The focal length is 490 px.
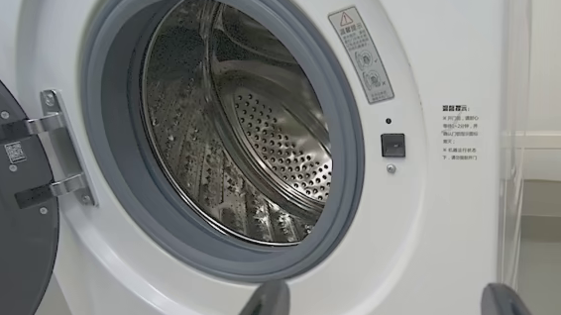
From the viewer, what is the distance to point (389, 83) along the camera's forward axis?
0.408 meters

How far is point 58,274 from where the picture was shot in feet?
2.296

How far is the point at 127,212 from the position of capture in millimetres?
608

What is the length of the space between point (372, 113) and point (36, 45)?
0.376 m

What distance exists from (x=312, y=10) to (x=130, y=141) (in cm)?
29.6

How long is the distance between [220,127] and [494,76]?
58.4 centimetres

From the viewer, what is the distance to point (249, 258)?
57.9 cm

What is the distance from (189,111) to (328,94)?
1.465 ft

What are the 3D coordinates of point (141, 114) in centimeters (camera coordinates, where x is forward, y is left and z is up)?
(62.8, 16.3, 4.8)

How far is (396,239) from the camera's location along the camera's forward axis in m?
0.452

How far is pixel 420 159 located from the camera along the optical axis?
0.414m

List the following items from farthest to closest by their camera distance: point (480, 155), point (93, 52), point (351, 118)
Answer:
point (93, 52)
point (351, 118)
point (480, 155)

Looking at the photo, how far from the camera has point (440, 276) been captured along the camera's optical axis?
425 mm

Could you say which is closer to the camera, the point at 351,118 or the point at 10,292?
the point at 351,118

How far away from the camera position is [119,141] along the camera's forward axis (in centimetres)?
60.0

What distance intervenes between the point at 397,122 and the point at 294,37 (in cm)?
11.3

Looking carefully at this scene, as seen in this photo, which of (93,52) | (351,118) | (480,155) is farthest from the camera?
(93,52)

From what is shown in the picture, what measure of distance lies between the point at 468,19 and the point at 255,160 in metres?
0.572

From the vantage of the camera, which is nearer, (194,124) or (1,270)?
(1,270)

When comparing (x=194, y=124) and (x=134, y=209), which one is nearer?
(x=134, y=209)

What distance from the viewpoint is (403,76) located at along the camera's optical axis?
1.304 ft

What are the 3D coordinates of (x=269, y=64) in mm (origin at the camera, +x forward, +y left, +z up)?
(787, 16, 139)

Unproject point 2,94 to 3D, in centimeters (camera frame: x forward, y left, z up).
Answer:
(55.9, 28.0, 6.1)
